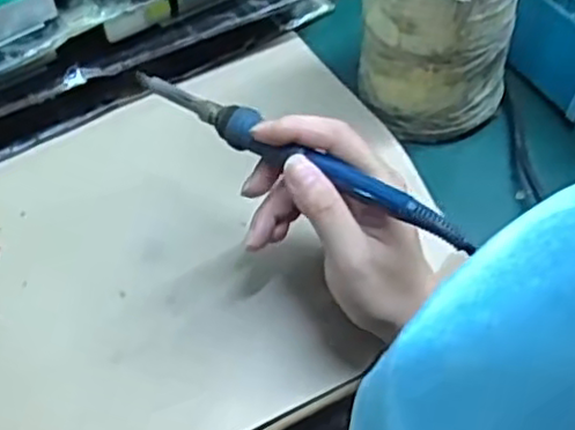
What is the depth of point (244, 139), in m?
0.39
